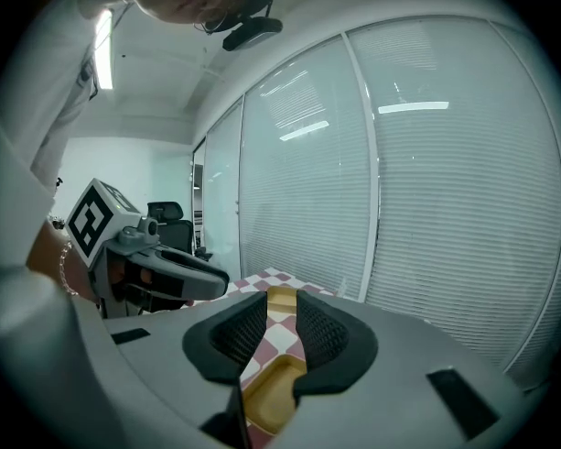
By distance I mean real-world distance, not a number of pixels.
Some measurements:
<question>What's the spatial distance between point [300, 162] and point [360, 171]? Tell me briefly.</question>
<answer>Estimated: 35.1 centimeters.</answer>
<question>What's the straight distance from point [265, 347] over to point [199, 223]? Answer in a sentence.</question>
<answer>I'd say 287.8 centimeters.</answer>
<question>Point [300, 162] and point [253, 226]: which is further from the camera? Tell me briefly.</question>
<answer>Point [253, 226], I'd say.</answer>
